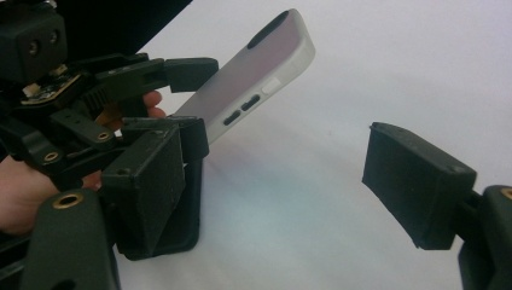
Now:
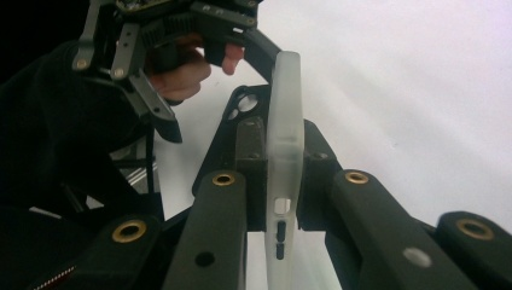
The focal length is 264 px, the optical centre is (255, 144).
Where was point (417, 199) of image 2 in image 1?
hidden
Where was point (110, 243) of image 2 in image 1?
on the gripper
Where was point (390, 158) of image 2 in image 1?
[329, 147]
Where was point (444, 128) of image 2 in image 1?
[365, 105]
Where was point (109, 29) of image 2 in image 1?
moved
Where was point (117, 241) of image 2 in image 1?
on the gripper
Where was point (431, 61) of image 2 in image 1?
[332, 51]
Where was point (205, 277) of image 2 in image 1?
on the gripper
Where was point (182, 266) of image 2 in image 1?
on the gripper
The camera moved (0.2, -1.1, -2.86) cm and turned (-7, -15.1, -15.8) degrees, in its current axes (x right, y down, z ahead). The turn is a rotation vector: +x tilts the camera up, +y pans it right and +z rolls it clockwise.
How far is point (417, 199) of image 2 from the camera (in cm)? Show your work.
In image 1: hidden, so can't triangulate
Depth by eye ≈ 20.3 cm
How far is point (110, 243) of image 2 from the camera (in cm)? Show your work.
In image 1: it moves with the camera, so can't triangulate
Depth by eye ≈ 5.5 cm
